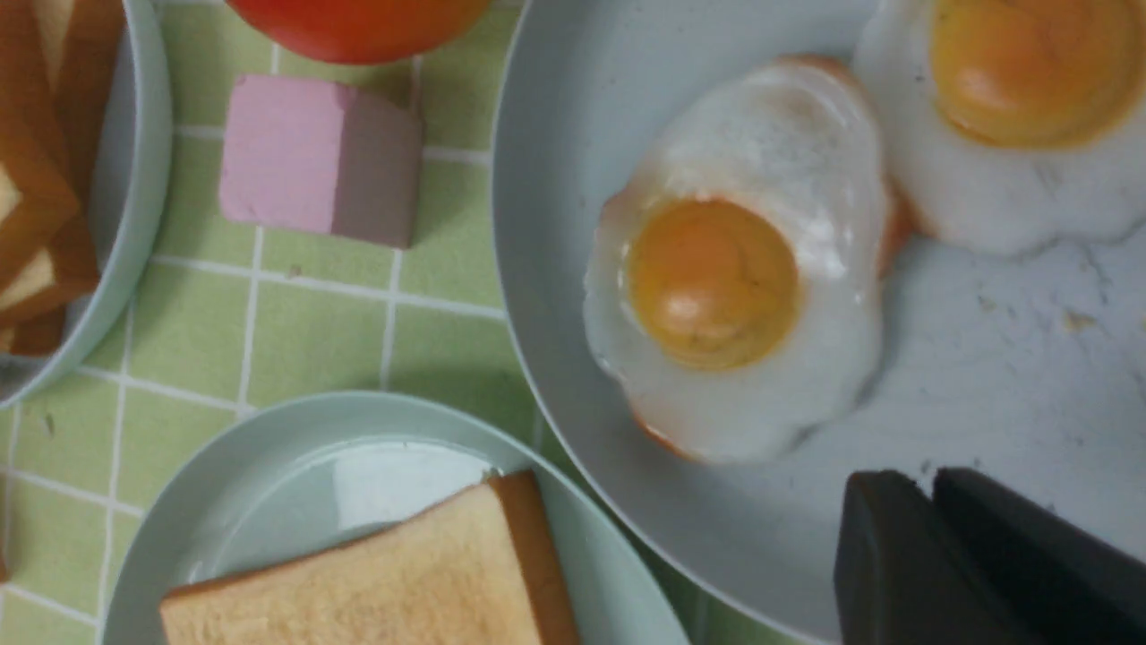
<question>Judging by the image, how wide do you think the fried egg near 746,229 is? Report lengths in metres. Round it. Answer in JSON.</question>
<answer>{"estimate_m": 0.07}</answer>
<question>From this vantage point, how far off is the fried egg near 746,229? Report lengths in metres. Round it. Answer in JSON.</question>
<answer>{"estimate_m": 0.18}</answer>
